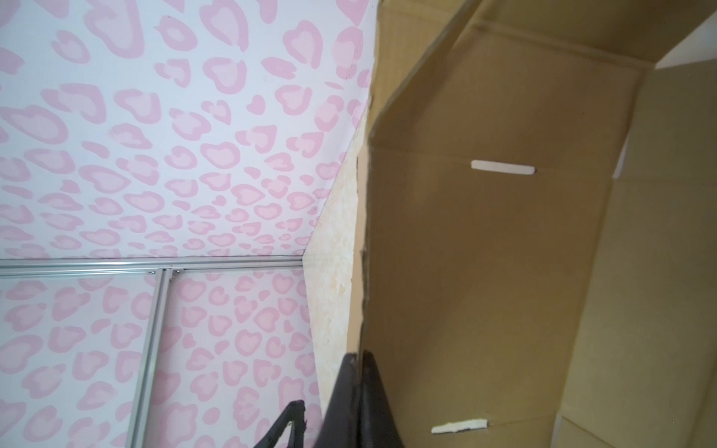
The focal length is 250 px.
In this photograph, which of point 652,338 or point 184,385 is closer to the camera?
point 652,338

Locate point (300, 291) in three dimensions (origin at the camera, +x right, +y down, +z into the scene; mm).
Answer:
(-193, 214, 870)

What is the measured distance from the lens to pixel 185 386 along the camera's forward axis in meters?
0.629

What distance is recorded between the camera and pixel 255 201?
641 millimetres

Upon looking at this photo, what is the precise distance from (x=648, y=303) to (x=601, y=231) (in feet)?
0.127

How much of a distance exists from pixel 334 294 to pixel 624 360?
489mm

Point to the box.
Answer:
(485, 252)

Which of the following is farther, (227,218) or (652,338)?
(227,218)

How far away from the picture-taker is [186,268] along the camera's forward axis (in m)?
0.746

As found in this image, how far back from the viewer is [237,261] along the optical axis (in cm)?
81.0

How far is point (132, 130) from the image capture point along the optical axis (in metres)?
0.443

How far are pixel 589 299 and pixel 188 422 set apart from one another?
2.646 ft

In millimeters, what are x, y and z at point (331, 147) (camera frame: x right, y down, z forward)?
(-55, -162, 563)

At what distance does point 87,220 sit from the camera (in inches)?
22.48

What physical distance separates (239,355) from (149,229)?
392 mm

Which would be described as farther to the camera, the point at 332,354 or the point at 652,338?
the point at 332,354

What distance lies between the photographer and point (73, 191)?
508 millimetres

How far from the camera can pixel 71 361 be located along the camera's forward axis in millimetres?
574
